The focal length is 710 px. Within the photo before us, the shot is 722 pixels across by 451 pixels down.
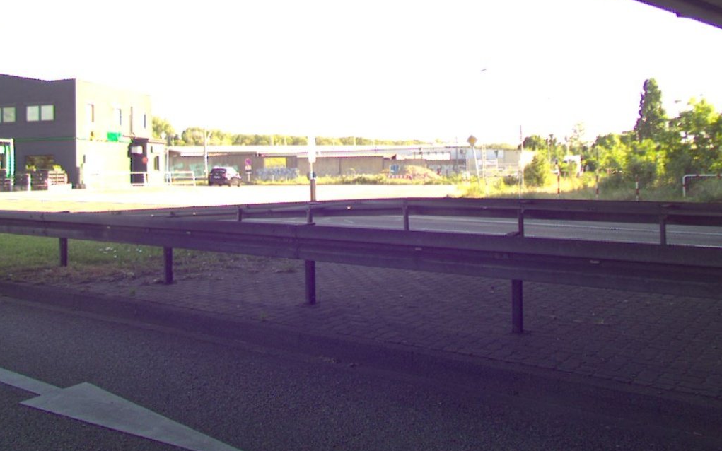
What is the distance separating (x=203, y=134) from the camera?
3005 inches

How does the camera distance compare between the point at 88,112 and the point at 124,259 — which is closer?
the point at 124,259

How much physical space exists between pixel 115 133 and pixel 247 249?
48221 millimetres

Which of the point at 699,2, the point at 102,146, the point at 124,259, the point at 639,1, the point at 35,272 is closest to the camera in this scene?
the point at 35,272

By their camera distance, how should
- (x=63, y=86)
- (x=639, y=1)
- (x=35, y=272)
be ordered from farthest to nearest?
(x=63, y=86) > (x=639, y=1) > (x=35, y=272)

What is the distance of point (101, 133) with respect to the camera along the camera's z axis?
160ft

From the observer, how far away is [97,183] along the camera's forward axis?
48.4 m

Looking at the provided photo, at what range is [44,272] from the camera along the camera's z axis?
8.58 m

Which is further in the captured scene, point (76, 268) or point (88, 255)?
point (88, 255)

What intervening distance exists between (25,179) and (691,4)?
43.3m

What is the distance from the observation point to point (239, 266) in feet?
29.4

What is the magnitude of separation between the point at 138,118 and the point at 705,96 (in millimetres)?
41567

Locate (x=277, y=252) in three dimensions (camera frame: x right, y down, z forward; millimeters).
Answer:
(-754, 227, 6273)

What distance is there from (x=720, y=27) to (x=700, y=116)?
34.4m

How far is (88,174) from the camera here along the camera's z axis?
1822 inches

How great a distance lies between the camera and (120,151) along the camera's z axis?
51.6 metres

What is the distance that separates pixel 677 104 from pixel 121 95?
41.2m

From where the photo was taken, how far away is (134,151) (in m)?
52.6

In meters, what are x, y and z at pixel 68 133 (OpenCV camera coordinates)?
(-19.87, -6.05, 45.89)

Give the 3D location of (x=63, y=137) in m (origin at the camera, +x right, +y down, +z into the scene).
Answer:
(-20.20, -5.75, 45.99)

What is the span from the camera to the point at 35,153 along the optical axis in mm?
46645

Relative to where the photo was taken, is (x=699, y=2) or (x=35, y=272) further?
(x=699, y=2)

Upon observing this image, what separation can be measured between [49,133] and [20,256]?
40.0m
